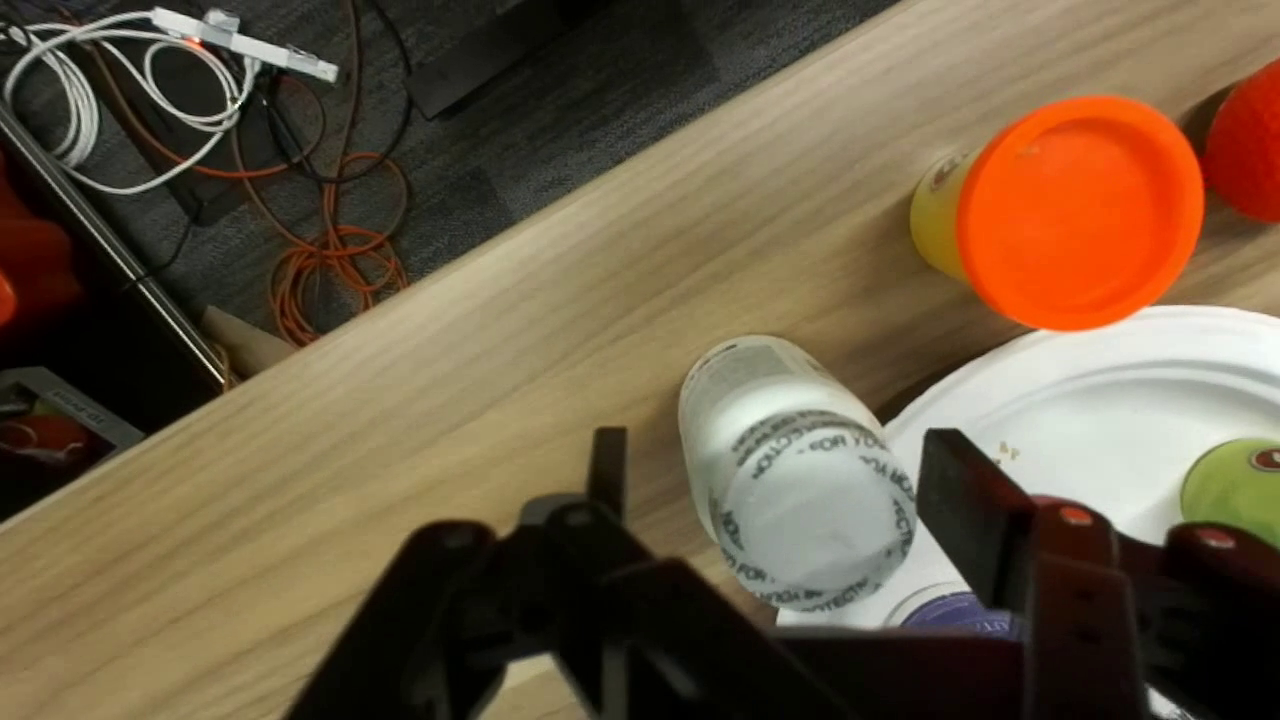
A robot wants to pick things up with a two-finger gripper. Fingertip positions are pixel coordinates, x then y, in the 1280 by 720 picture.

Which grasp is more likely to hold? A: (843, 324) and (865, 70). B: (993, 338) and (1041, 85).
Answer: B

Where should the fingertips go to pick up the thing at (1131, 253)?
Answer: [[996, 356], [1036, 64]]

